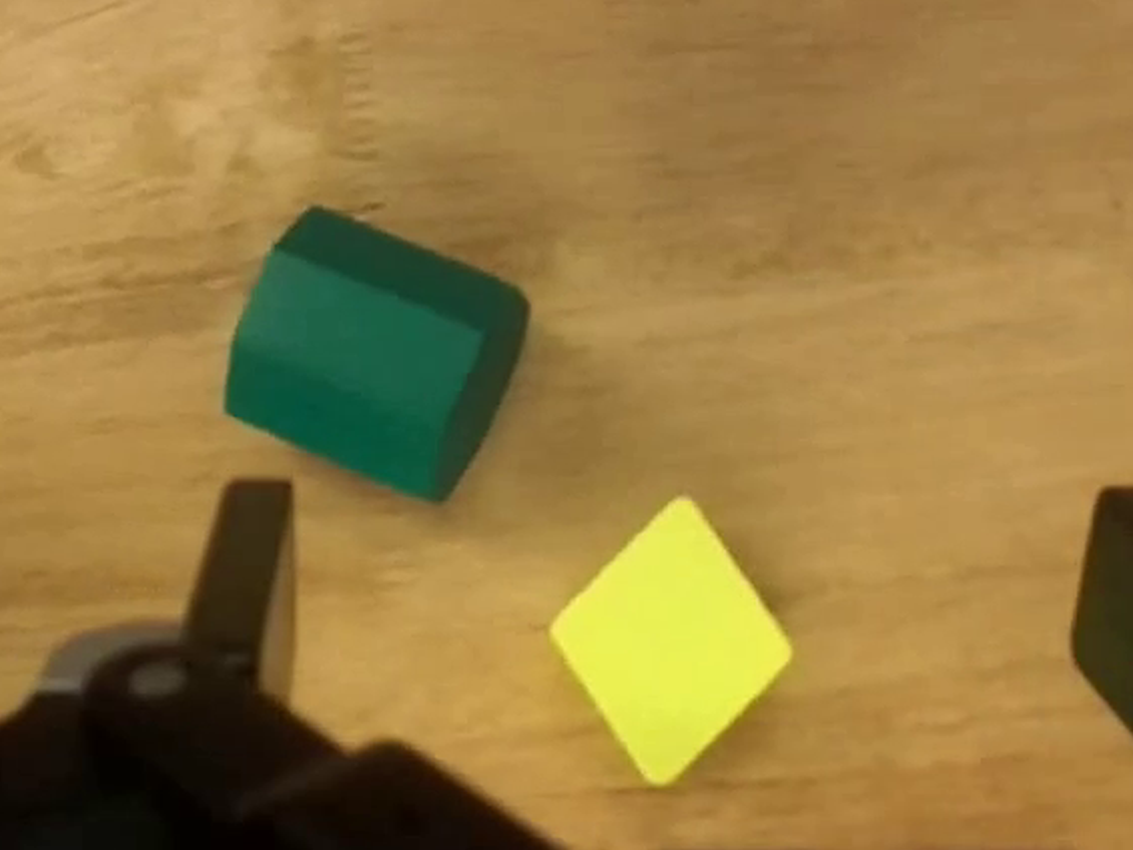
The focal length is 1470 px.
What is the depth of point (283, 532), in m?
0.142
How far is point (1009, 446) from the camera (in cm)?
24.1
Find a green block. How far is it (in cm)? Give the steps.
Pixel: (380, 351)
Edges: (327, 461), (418, 245)
Apparent size = √((418 - 327)² + (461 - 245)²) = 234 px
Real size ≈ 3.7 cm
Depth = focal length × real size / apparent size = 1470 × 3.7 / 234 = 23.2 cm
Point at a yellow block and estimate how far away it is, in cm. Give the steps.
Pixel: (670, 642)
Edges: (612, 559), (729, 727)
Apparent size = √((729 - 612)² + (727 - 559)²) = 205 px
Real size ≈ 2.9 cm
Depth = focal length × real size / apparent size = 1470 × 2.9 / 205 = 20.8 cm
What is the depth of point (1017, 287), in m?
0.244
